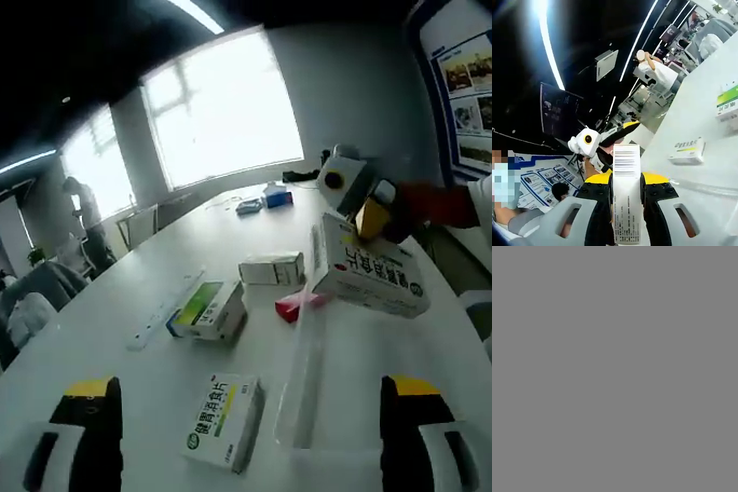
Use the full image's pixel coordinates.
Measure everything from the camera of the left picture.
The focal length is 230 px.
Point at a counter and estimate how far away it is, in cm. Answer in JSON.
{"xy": [131, 376], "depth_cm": 32.3}
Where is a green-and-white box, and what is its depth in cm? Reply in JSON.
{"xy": [225, 421], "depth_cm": 20.5}
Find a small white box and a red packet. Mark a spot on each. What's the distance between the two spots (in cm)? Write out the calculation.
Small white box: pixel (270, 268), depth ≈ 44.8 cm
Red packet: pixel (292, 307), depth ≈ 35.8 cm
Difference across the image ≈ 7.1 cm
Depth difference = 44.8 - 35.8 = 9.0 cm
Distance = √(difference across the image² + depth difference²) = √(7.1² + 9.0²) = 11.5 cm
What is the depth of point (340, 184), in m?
0.267
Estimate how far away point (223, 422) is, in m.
0.204
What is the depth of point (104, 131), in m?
2.508
